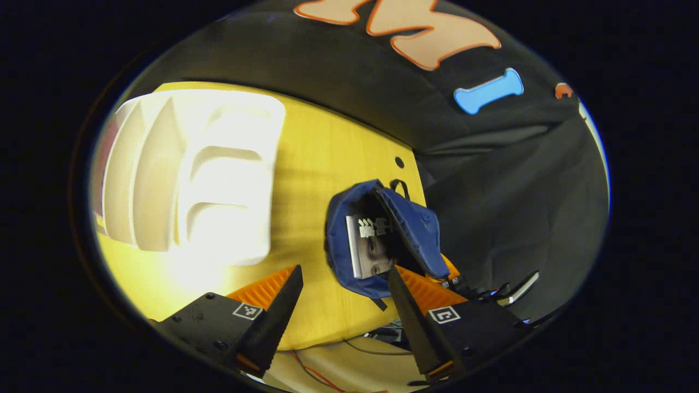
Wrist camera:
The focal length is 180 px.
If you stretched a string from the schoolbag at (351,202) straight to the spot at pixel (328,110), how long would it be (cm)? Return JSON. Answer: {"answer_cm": 36.9}
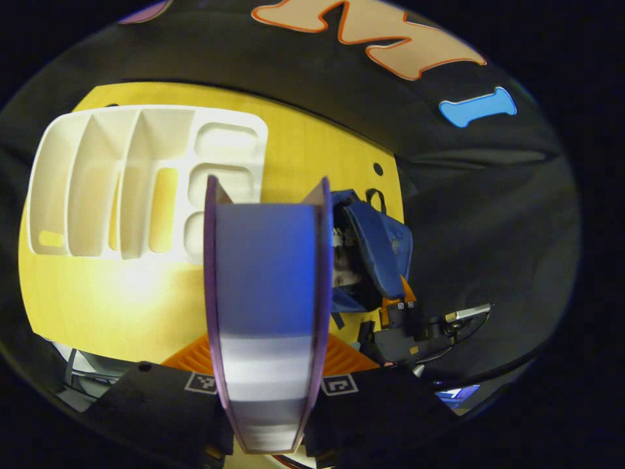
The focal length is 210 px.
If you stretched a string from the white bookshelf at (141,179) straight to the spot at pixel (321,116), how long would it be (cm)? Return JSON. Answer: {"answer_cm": 53.4}
